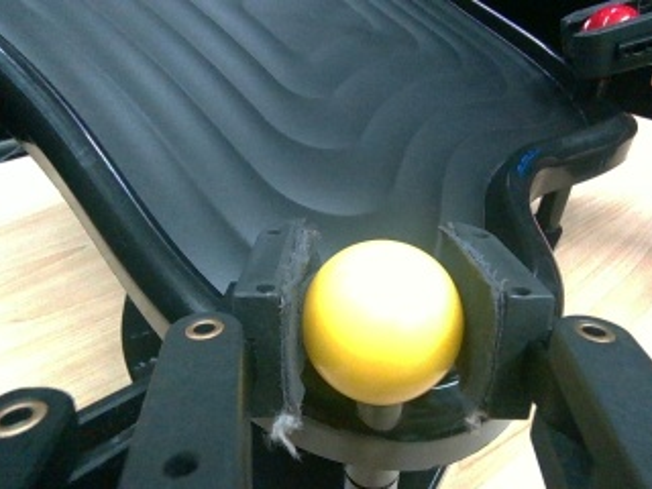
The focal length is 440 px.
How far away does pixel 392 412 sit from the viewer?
0.091 m

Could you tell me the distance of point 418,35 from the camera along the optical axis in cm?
27.0

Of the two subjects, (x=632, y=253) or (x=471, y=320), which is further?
(x=632, y=253)

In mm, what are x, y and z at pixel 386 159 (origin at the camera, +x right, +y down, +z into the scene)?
(27, -38, 198)

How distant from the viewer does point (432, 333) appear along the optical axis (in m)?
0.082

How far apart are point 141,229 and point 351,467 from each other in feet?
0.284

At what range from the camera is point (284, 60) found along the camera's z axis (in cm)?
22.0

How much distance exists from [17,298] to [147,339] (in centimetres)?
11.6

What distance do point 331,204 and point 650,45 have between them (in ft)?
0.621

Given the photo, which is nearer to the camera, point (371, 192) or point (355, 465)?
point (355, 465)

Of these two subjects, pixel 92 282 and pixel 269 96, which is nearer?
pixel 269 96

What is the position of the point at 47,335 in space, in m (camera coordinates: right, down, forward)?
(-0.165, 0.054, 0.264)

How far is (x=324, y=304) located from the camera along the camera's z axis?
0.284 ft

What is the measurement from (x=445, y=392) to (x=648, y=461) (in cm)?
5.4

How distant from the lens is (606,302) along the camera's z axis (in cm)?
27.5

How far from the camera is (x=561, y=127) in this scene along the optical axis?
0.779 ft

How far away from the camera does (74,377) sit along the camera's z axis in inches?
9.42
